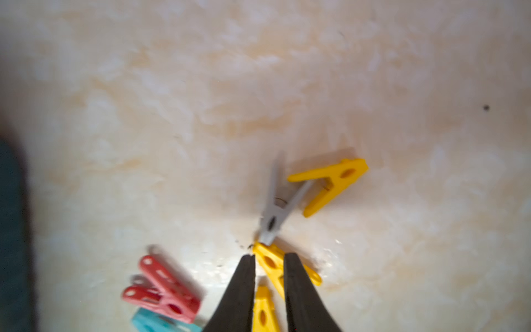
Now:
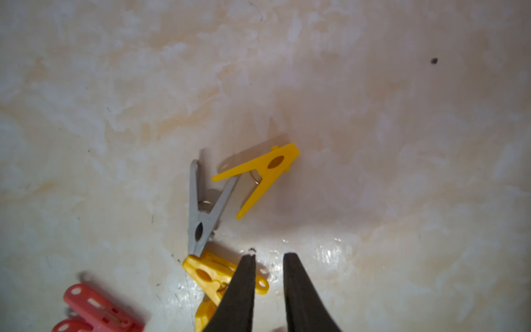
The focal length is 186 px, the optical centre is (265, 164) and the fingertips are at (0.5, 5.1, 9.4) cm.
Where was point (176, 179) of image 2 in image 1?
[252, 173]
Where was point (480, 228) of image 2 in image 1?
[504, 254]
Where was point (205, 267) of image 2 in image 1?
[273, 255]
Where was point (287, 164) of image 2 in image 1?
[356, 176]
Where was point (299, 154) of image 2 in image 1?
[367, 170]
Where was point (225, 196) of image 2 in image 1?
[299, 196]
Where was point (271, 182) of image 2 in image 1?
[340, 190]
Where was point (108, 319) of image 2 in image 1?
[175, 290]
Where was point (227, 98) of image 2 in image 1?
[307, 110]
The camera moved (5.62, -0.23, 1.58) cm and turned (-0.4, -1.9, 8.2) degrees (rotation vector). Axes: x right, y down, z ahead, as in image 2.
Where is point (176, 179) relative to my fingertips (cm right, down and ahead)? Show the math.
Match in image 1: (252, 173)
Lens distortion: small
Without the rotation = (252, 173) rotated by (0.4, 1.9, -8.2) degrees = (259, 173)
Disparity in x = 259 − 176 = 83 px
Pixels from centre = 259 − 265 = -6 px
Depth = (focal length × move right − pixels from centre × move ahead) ÷ disparity = (186 × 5.62 − (-6) × 1.58) ÷ 83 = (1045.32 − (-9.48)) ÷ 83 = 1054.8 ÷ 83 = 12.7 cm
Right of the camera = (x − centre x) × depth ÷ focal length = (176 − 265) × 12.7 ÷ 186 = -6.1 cm
Down from the camera = (y − centre y) × depth ÷ focal length = (179 − 164) × 12.7 ÷ 186 = 1.0 cm
From the fingertips = (right, down, depth) − fingertips = (-6.1, 1.0, 12.7) − (0.5, 5.1, 9.4) = (-6.6, -4.1, 3.3) cm
Would the fingertips close on that exact spot? no
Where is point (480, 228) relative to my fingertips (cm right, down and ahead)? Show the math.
Match in image 1: (504, 254)
Lens distortion: small
Without the rotation = (504, 254) rotated by (0.4, 1.9, -8.2) degrees = (531, 220)
Disparity in x = 531 − 480 = 51 px
Pixels from centre = 531 − 265 = 266 px
Depth = (focal length × move right − pixels from centre × move ahead) ÷ disparity = (186 × 5.62 − 266 × 1.58) ÷ 51 = (1045.32 − 420.28) ÷ 51 = 625.04 ÷ 51 = 12.3 cm
Right of the camera ≈ 14.3 cm
Down from the camera ≈ 4.0 cm
From the fingertips = (right, down, depth) − fingertips = (14.3, 4.0, 12.3) − (0.5, 5.1, 9.4) = (13.8, -1.1, 2.9) cm
Would the fingertips close on that exact spot? no
